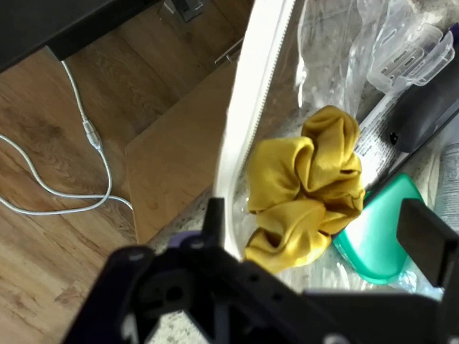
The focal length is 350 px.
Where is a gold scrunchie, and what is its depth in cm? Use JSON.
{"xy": [305, 186], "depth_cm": 17.8}
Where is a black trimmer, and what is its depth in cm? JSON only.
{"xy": [454, 86], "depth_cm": 25.2}
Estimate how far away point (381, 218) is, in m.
0.279
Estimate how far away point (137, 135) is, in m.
0.954
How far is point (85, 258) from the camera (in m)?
1.053
